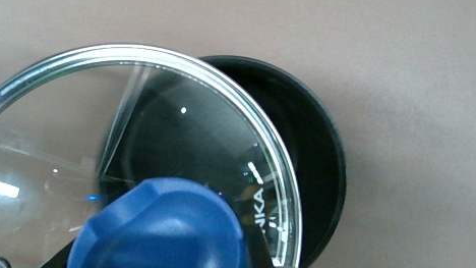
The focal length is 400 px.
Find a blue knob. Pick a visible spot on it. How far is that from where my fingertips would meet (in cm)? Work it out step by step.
Where the fingertips would meet: pixel (170, 258), depth ≈ 16.4 cm
Blue knob: pixel (157, 262), depth ≈ 12.7 cm
Forward = object depth - fingertip depth = 12.7 - 16.4 = -3.7 cm
Right of the fingertips ≈ -0.2 cm
Down from the fingertips ≈ -1.3 cm
Distance = √(forward² + right² + down²) = √((-3.7)² + (-0.2)² + (-1.3)²) = 3.9 cm
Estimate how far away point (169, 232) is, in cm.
12.9
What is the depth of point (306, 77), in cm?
35.0
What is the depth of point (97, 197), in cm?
24.9
